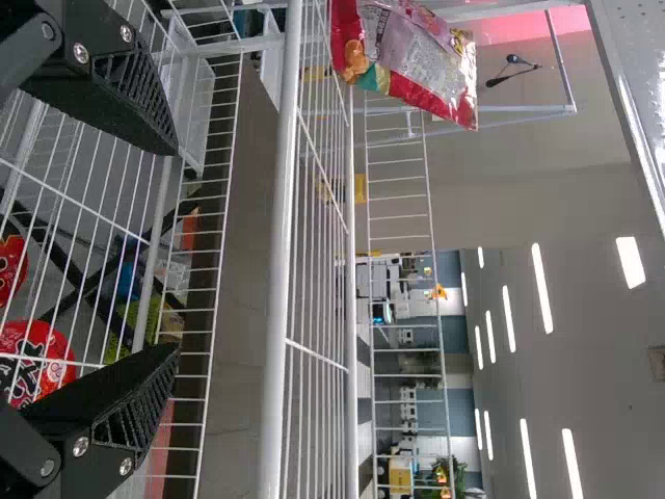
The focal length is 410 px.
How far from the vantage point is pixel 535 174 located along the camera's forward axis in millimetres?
1524

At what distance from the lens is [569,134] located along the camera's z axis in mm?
1542

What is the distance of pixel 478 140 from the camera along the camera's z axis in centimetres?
162.2
